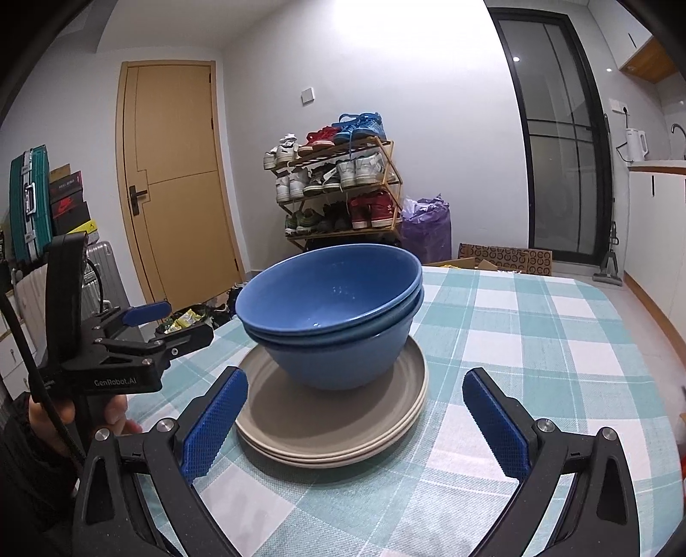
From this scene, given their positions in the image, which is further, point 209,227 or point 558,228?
point 209,227

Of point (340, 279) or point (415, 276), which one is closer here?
point (415, 276)

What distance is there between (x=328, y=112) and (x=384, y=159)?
1.910ft

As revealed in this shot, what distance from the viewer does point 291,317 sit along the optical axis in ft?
0.924

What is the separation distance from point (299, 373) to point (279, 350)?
0.113ft

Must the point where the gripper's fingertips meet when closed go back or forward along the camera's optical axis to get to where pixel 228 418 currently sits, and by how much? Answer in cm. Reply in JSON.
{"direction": "back", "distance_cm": 4.2}

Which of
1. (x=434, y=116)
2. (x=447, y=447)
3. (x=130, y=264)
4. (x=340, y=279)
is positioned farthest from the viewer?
(x=130, y=264)

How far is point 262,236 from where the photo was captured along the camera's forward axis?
2.038 metres

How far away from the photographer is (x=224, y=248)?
2.023 m

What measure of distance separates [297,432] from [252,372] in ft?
0.324

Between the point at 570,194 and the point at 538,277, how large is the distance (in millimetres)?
1545

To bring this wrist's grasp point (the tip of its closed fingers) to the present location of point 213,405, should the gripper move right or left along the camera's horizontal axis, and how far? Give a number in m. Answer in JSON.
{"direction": "left", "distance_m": 0.051}

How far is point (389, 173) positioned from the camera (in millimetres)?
1198

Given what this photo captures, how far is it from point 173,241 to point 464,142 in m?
2.009

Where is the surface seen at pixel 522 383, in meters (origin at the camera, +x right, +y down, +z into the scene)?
(0.179, 0.093, 0.231)

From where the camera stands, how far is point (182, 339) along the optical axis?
0.526 ft

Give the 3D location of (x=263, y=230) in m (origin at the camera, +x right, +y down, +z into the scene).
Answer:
(-0.736, -0.539, 1.995)

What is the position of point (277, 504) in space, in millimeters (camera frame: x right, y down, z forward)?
(-60, 160, 150)

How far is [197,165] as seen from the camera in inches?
64.72

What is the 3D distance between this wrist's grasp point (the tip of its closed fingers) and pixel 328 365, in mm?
61

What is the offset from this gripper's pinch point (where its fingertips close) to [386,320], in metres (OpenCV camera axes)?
(0.020, -0.020, 0.051)

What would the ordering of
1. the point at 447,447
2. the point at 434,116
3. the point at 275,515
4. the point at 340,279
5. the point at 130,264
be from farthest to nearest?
the point at 130,264
the point at 434,116
the point at 340,279
the point at 447,447
the point at 275,515

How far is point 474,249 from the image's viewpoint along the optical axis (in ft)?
3.908

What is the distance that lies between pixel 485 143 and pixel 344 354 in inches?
50.35

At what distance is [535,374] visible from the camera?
238 millimetres

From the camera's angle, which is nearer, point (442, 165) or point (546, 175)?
point (442, 165)

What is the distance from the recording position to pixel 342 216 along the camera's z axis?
1.305 m
